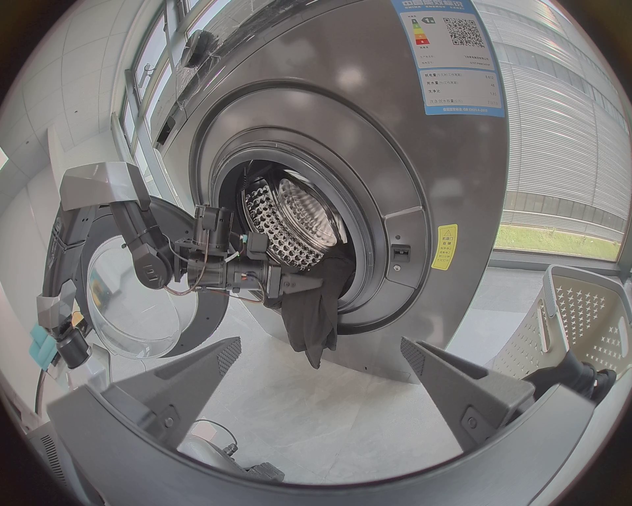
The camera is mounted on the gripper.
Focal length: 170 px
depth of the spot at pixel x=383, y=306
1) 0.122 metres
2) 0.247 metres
2
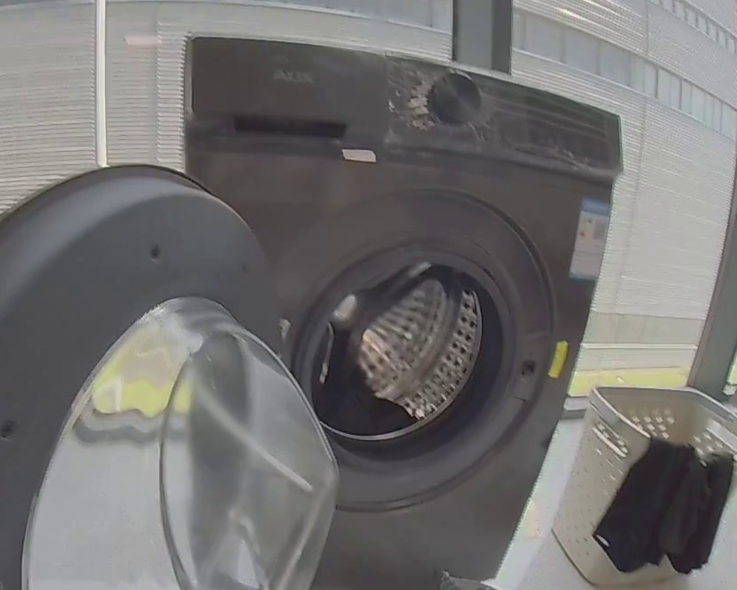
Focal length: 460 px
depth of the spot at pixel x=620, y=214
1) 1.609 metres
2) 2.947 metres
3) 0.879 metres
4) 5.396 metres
1
